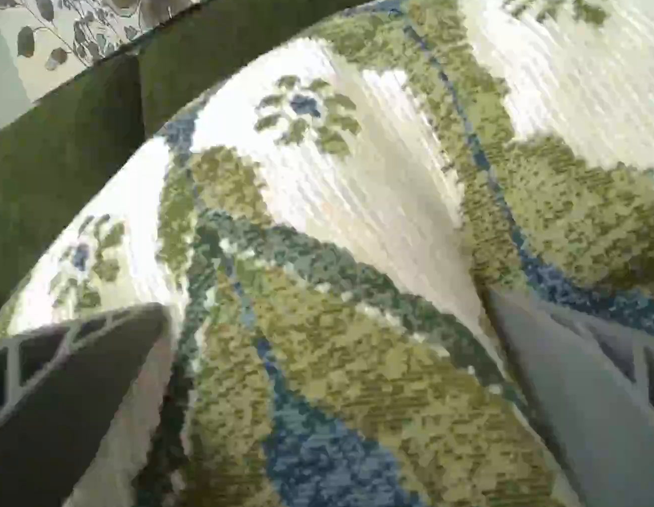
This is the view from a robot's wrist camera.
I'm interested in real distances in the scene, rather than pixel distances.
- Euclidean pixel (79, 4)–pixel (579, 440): 148.5 centimeters
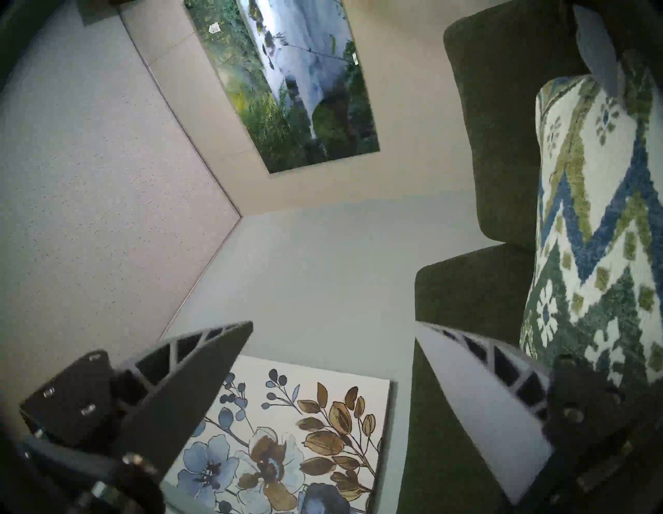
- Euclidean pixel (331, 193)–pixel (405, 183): 51.7 centimeters
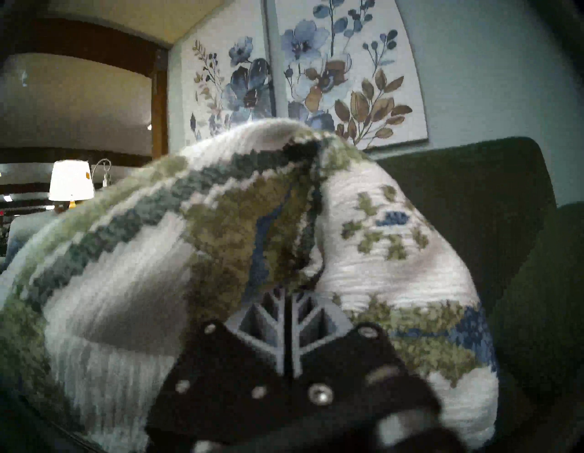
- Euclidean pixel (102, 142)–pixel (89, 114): 115.1 centimeters
